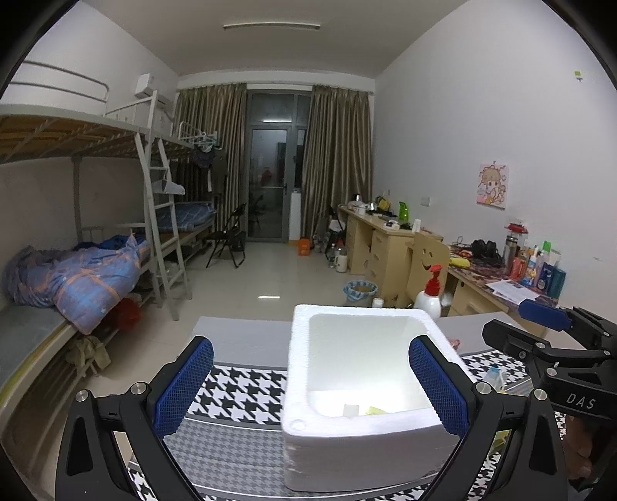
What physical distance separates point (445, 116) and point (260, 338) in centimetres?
237.0

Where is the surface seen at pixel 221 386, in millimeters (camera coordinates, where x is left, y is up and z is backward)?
(148, -194, -337)

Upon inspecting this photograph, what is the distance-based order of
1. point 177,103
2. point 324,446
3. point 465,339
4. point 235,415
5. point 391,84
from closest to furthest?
point 324,446, point 235,415, point 465,339, point 391,84, point 177,103

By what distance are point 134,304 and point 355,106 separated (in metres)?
4.026

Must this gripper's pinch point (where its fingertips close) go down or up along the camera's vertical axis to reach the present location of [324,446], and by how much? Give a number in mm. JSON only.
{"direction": "down", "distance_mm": 94}

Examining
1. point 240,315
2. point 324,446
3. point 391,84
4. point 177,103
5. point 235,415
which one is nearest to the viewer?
point 324,446

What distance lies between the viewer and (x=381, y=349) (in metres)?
0.293

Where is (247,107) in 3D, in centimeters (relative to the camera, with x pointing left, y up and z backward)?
(104.4, 264.8, -314.9)

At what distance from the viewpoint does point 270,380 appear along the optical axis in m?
0.367

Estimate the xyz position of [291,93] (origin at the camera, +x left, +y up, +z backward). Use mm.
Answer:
(318, 2903, -3142)

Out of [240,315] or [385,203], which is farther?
[385,203]

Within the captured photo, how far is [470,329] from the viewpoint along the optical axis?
0.523m

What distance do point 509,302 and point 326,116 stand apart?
12.003 ft

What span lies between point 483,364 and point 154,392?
57.0 centimetres

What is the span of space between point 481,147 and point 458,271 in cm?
113.1

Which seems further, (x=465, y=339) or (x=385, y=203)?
(x=385, y=203)

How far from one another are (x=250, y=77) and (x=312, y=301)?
3.649m

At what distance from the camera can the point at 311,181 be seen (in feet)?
11.757

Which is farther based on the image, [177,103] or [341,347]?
[177,103]

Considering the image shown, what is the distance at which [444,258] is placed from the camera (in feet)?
3.507

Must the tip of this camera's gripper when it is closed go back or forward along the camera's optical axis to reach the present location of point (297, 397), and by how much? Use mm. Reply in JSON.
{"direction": "forward", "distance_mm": 29}

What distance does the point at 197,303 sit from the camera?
1974 millimetres

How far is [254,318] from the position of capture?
185.2cm

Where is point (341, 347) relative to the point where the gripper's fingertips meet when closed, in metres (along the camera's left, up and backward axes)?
(-0.040, -0.067, -0.163)

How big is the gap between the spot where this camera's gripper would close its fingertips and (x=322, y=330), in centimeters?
16.0

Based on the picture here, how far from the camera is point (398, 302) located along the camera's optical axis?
164.8 centimetres

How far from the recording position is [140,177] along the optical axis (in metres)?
2.486
